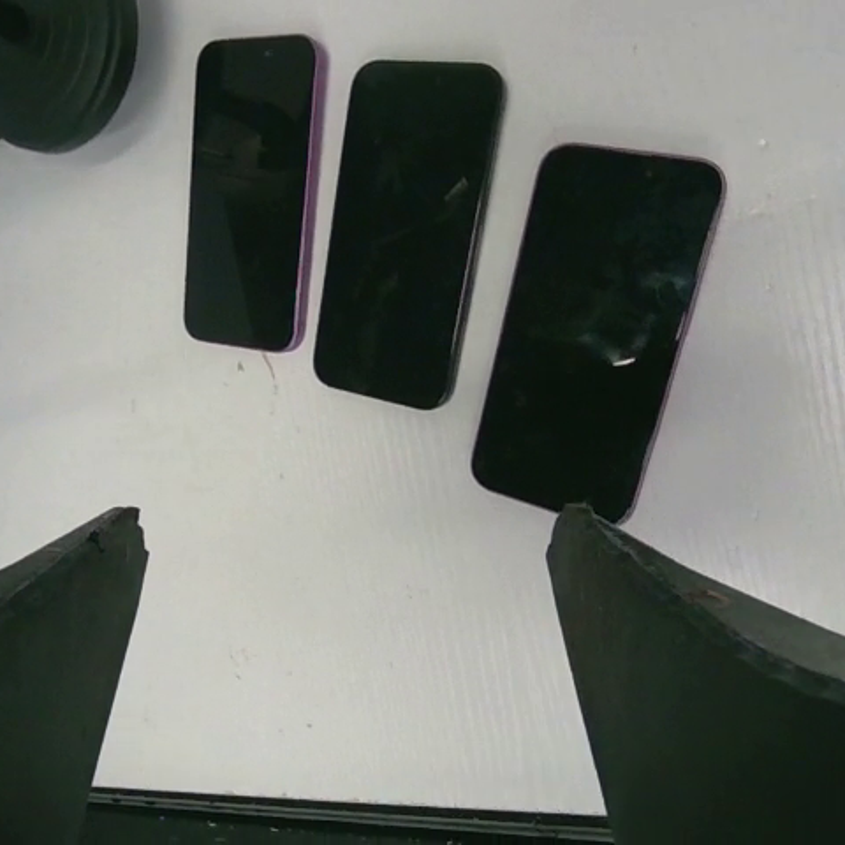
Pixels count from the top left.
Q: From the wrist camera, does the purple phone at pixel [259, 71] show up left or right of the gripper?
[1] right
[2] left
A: [2]
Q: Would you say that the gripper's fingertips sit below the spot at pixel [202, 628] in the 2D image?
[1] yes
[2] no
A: [2]
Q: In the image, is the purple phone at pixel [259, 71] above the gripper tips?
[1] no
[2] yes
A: [2]
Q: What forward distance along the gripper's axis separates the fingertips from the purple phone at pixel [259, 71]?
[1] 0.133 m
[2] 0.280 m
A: [2]
